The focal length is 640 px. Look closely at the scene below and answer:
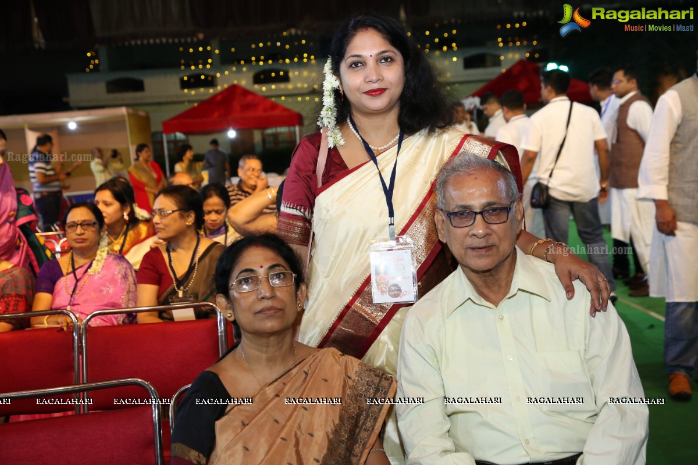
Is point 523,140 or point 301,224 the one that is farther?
point 523,140

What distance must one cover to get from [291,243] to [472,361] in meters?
0.78

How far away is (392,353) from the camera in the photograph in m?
2.27

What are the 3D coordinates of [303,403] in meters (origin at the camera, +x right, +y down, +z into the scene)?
(-0.14, 0.52, 1.95)

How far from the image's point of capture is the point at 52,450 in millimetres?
1933

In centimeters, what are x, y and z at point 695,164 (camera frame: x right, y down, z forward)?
(195, -38, 360)

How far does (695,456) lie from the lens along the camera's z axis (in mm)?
2932

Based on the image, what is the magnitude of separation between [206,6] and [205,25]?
0.24 meters

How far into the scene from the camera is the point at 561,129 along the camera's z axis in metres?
5.72

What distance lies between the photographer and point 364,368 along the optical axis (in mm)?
2033

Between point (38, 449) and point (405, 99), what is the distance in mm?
1661

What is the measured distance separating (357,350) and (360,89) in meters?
0.93

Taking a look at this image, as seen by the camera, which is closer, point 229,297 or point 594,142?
point 229,297

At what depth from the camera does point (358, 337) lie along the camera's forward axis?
7.54 feet

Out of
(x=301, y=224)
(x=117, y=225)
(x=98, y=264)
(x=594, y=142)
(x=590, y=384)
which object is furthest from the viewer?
(x=594, y=142)

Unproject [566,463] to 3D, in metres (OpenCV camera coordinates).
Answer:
(0.63, 0.67, 1.86)

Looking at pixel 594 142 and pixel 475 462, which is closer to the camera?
pixel 475 462

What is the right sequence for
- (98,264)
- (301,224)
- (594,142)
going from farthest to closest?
(594,142) > (98,264) > (301,224)

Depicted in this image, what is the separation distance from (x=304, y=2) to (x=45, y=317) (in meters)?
5.77

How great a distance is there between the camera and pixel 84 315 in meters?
3.66

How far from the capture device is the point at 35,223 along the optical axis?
5.63 meters

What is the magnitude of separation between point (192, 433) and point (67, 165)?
608 inches

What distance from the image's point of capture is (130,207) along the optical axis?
207 inches
